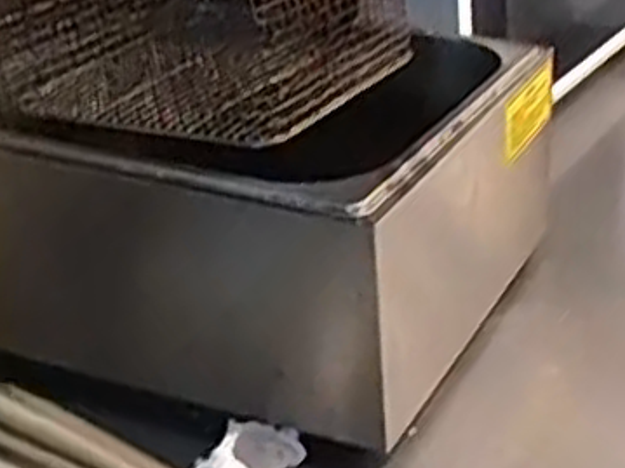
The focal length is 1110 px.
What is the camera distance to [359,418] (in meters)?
0.614

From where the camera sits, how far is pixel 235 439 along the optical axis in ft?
1.940

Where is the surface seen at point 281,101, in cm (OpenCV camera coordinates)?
(-1.6, -7.3, 61.8)

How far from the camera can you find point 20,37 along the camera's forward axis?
2.262 feet

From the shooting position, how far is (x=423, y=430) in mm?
647

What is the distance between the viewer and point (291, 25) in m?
0.610

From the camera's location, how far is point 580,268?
0.807 metres

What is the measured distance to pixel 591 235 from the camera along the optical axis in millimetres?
1106

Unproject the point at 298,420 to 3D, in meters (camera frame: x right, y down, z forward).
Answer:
(-0.006, 0.104, 0.630)

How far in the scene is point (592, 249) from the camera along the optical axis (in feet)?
3.648

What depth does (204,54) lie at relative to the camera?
24.75 inches
